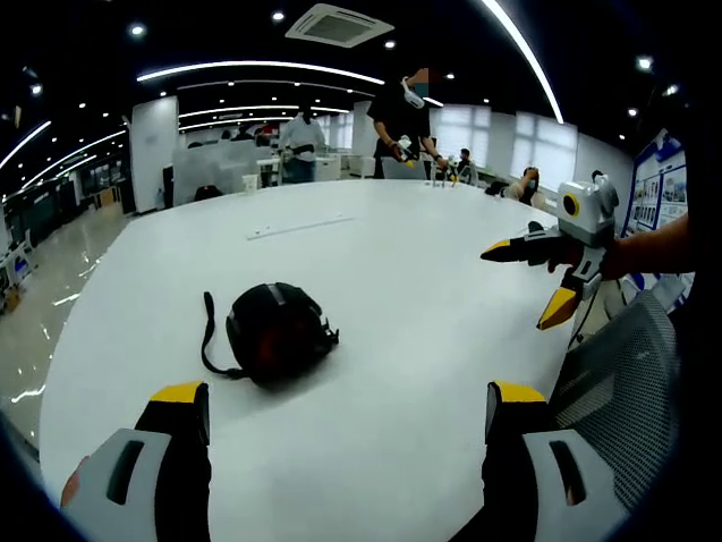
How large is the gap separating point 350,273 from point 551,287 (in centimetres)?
44.2

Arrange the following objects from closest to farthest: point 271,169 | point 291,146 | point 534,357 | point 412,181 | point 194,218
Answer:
point 534,357, point 194,218, point 412,181, point 291,146, point 271,169

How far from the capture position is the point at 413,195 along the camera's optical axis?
1055 millimetres

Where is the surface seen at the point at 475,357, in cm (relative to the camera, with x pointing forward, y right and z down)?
(24.9, 13.7, 10.2)

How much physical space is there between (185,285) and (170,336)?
5.04 inches

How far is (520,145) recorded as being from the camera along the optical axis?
398.2 cm

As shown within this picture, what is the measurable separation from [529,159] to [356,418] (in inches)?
232.36

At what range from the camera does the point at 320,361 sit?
238 mm

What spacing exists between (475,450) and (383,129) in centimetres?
171.9

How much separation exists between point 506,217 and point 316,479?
1.16m

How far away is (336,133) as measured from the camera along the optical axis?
18.823 feet

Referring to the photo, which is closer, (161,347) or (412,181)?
(161,347)

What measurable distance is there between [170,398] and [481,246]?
649 millimetres

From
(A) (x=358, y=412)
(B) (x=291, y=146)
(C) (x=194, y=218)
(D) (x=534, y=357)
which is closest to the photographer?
(A) (x=358, y=412)

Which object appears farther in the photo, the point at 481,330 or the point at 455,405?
the point at 481,330

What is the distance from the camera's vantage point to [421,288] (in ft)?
1.22

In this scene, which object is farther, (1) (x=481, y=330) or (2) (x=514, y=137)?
(2) (x=514, y=137)

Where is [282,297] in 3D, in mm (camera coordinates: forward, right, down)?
(184, -62, 21)

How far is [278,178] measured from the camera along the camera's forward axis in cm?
292.4

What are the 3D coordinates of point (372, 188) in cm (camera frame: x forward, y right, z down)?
(111.7, 5.6, -39.8)

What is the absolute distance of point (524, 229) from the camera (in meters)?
0.80

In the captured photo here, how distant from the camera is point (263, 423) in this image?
0.17m

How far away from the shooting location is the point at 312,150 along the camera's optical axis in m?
2.65
